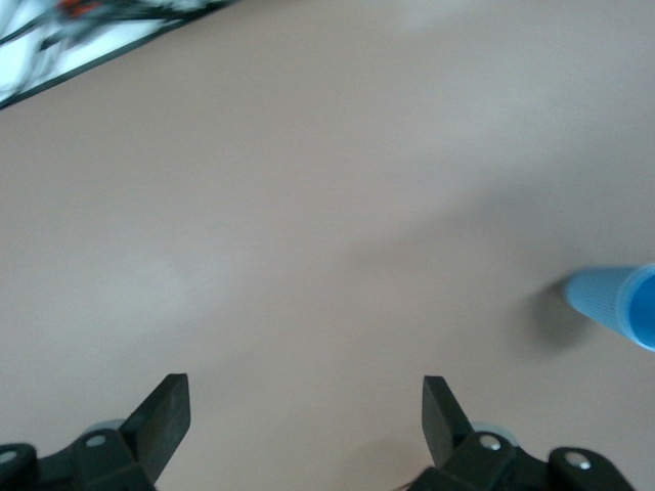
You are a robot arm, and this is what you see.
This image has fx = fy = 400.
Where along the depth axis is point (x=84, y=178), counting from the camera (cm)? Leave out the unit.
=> 45.3
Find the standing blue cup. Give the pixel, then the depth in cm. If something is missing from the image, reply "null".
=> (x=615, y=307), 37.4 cm
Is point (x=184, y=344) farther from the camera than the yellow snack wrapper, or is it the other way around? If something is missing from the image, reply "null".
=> null
